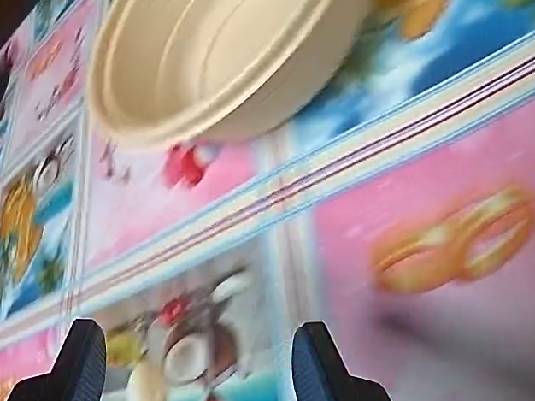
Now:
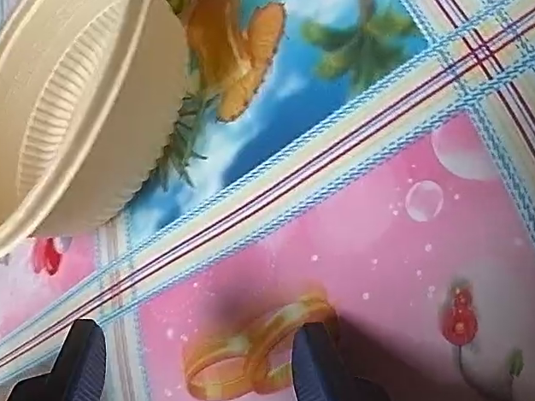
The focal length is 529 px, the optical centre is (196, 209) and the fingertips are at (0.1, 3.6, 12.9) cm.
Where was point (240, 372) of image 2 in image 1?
[437, 263]
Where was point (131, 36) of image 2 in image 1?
out of view
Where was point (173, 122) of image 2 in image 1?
[353, 38]
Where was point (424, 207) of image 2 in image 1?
out of view
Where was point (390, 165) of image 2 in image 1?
out of view
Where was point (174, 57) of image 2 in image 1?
out of view
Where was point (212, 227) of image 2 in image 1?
[401, 132]
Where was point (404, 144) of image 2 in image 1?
out of view
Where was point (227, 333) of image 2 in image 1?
[422, 228]
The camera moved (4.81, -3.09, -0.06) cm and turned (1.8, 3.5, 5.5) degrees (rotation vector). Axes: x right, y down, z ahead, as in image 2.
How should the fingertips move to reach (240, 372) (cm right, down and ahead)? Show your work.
In image 1: (437, 263)
Lens distortion: too large to triangulate
Depth ~ 14.1 cm
Right of the camera ~ 1.2 cm
Down from the camera ~ 4.5 cm
Offset = (right, down, depth) - fingertips = (1.2, 4.5, 14.1) - (0.1, 3.6, 12.9) = (1.1, 0.9, 1.2) cm
Would closing now pinch that exact spot? maybe
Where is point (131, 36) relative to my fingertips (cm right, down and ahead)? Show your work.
In image 1: out of view, so can't triangulate
Depth ~ 15.2 cm
Right of the camera ~ -2.0 cm
Down from the camera ~ -5.2 cm
Offset = (right, down, depth) - fingertips = (-2.0, -5.2, 15.2) - (0.1, 3.6, 12.9) = (-2.1, -8.8, 2.3) cm
Would closing now pinch that exact spot? no
